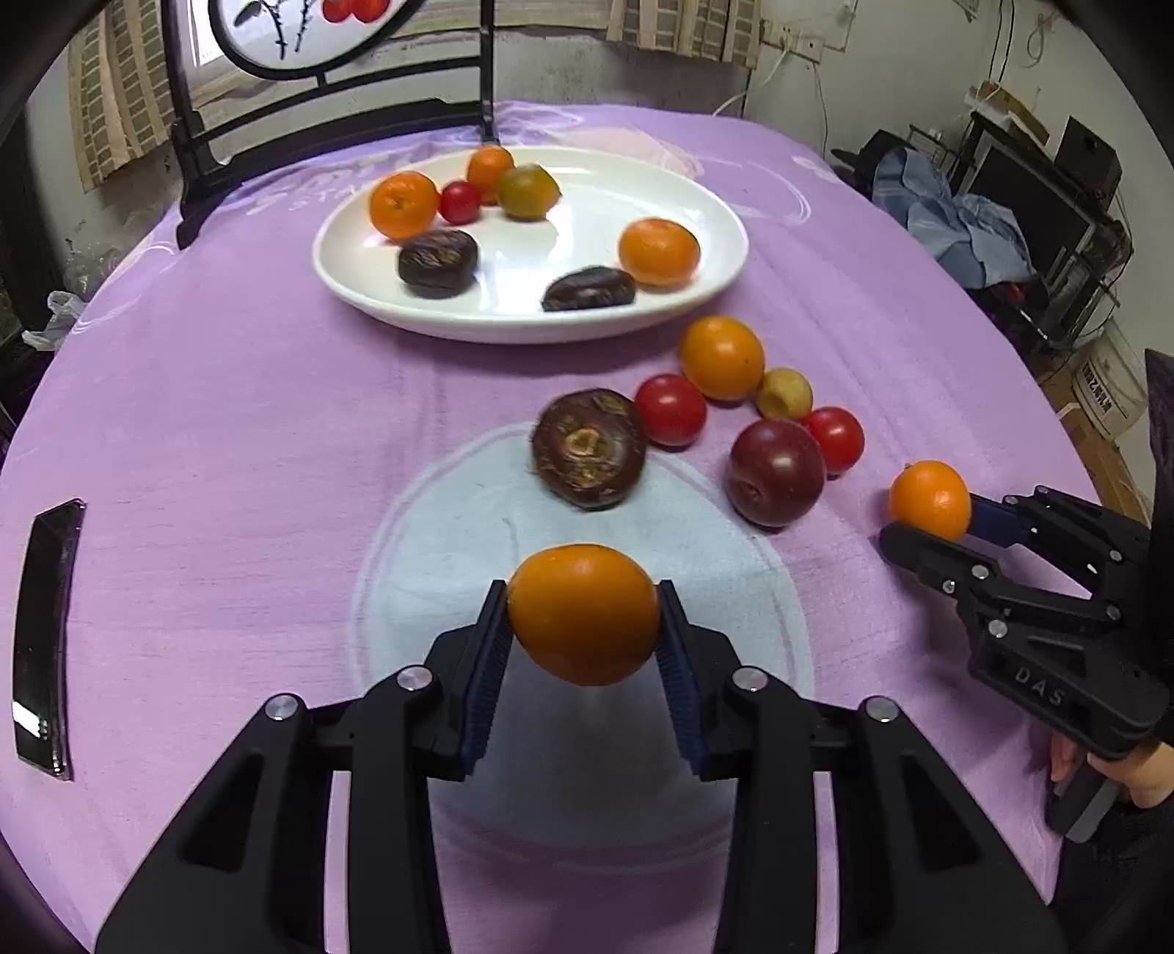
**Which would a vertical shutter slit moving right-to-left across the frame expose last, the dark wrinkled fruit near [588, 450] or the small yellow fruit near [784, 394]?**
the dark wrinkled fruit

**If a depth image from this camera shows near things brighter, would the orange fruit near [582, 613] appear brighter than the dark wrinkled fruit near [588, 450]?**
yes

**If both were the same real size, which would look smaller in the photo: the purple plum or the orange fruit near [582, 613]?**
the purple plum

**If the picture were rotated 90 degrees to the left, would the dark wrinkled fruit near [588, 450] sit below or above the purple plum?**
below

